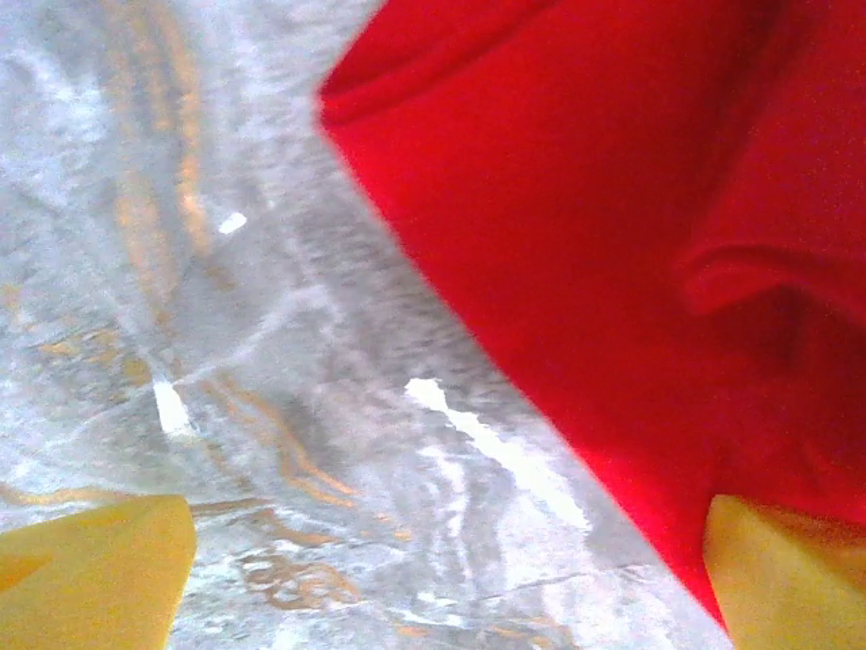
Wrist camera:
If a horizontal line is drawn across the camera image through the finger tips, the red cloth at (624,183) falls above it.
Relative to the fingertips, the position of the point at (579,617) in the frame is lower.
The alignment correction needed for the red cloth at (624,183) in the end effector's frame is 25 mm right and 57 mm up.
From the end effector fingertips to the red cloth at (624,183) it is 63 mm.
